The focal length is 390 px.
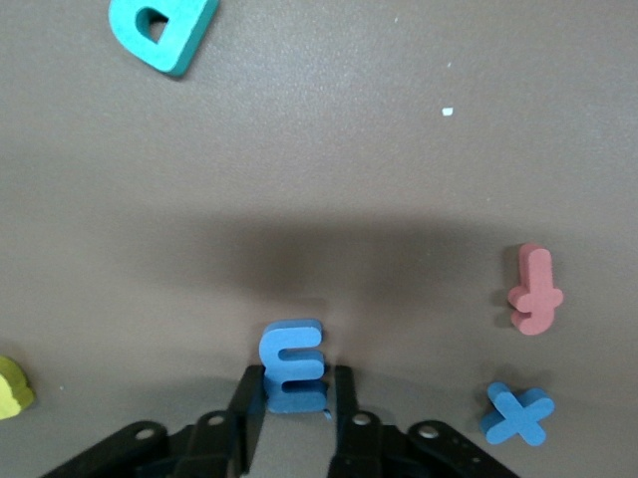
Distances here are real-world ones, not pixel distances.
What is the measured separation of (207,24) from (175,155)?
0.145 feet

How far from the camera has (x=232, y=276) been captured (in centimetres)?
14.5

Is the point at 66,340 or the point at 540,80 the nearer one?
the point at 540,80

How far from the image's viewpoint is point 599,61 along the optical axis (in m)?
0.128

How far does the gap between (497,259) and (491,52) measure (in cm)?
7.2

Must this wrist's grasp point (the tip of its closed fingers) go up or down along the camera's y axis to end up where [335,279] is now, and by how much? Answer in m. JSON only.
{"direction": "up", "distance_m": 0.049}

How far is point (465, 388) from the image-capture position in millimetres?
156

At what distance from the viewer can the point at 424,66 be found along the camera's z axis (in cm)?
12.8

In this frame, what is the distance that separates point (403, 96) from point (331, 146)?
0.097ft

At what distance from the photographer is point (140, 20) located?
120 mm

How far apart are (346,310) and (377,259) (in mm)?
23

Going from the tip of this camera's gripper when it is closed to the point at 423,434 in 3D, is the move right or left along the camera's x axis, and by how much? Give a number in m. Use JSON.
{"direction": "right", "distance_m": 0.039}

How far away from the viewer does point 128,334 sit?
150 mm

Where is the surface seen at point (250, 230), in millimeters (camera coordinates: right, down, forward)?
(-26, -5, 141)

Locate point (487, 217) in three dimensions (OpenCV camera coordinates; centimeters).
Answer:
(6.0, -0.9, 14.0)

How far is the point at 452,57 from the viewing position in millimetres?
128

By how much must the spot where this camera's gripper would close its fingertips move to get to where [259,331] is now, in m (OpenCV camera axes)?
(-0.014, -0.028, -0.015)

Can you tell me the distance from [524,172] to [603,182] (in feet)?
0.095

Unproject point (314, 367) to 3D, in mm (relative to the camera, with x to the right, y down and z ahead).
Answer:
(-3, 48, 148)

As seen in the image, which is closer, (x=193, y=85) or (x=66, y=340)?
(x=193, y=85)

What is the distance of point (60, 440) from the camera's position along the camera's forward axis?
161 millimetres

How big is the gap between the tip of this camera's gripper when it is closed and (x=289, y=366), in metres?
0.022

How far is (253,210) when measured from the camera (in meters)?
0.139

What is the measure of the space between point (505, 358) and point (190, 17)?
16.6 cm
